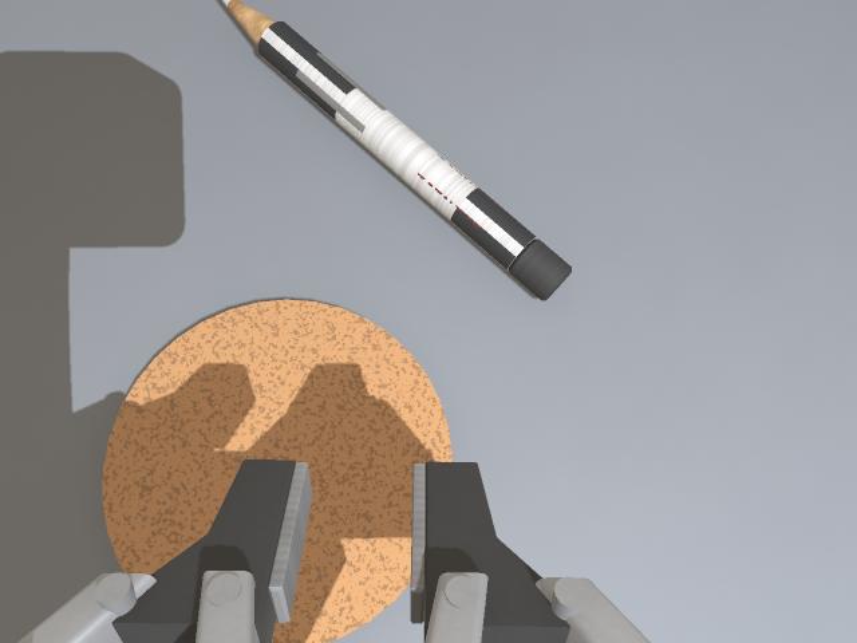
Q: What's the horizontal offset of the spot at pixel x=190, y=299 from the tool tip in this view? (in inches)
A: left 2.3
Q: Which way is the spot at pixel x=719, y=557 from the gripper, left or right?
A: right
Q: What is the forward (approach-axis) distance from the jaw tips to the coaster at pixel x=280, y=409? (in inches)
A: 2.0
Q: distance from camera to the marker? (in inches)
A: 7.2
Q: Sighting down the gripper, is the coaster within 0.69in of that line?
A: No.
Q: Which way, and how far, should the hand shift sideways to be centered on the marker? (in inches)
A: right 0.2
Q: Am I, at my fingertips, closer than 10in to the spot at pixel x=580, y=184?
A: Yes.
